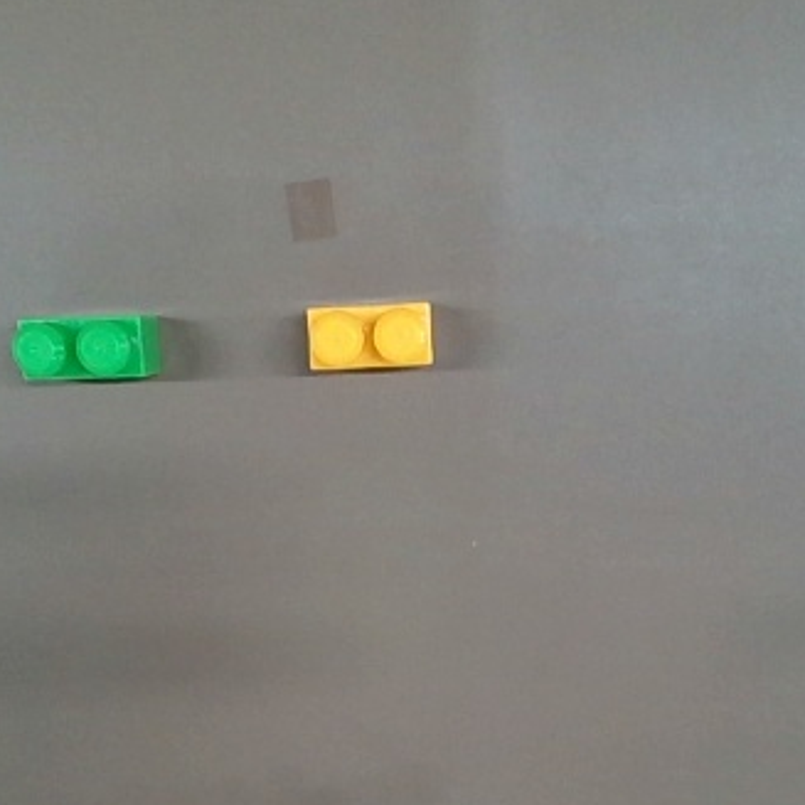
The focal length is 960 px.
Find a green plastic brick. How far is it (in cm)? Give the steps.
Position in the image: (89, 345)
Edges: (13, 351), (158, 346)
Size in the image = √((158 − 13)² + (351 − 346)²) = 145 px
Physical size ≈ 7.1 cm
Distance from the camera = focal length × physical size ÷ size in the image = 960 × 7.1 ÷ 145 = 47.0 cm
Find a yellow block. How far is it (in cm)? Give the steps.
Position in the image: (363, 333)
Edges: (308, 339), (429, 334)
Size in the image = √((429 − 308)² + (339 − 334)²) = 121 px
Physical size ≈ 5.9 cm
Distance from the camera = focal length × physical size ÷ size in the image = 960 × 5.9 ÷ 121 = 46.8 cm
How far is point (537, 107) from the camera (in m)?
0.493
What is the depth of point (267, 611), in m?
0.556
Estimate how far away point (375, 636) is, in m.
0.559
